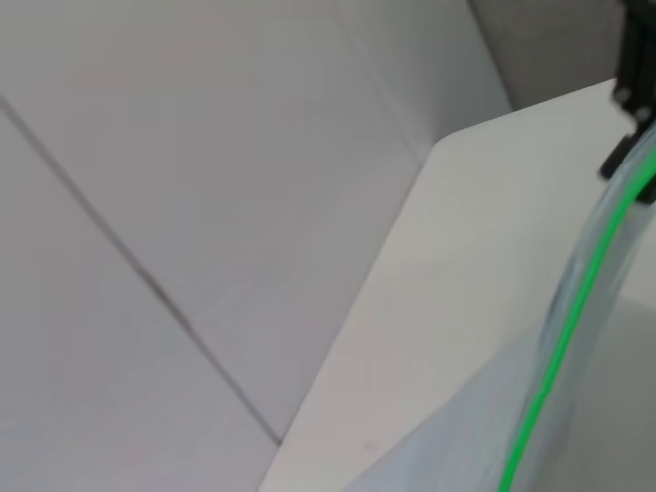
Q1. Tell me which of the point at [383, 231] and the point at [164, 432] is more distant from the lens. Answer in JSON.
A1. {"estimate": "point at [383, 231]"}

Q2. What's the 3D distance the point at [383, 231] to the point at [461, 80]? (in cm) Answer in JSON.
A2. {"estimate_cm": 33.4}

Q3. How far are the point at [119, 233] and the point at [351, 141] from each other? (in cm) Answer in JSON.
A3. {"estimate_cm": 30.0}

Q4. Can you estimate how far the point at [434, 160] is from the point at [164, 432]? (in cm) Answer in JSON.
A4. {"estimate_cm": 47.4}

Q5. Please compare the point at [331, 87] and the point at [461, 80] and say which is nearer to the camera. Answer in JSON.
A5. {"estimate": "point at [331, 87]"}

Q6. Where along the depth axis is the point at [434, 160], counting from the camera? (in cm) Answer in JSON.
A6. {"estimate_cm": 74.3}

Q7. Given the point at [119, 233] and the point at [351, 141], return the one farther from the camera. Answer in JSON.
A7. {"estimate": "point at [351, 141]"}

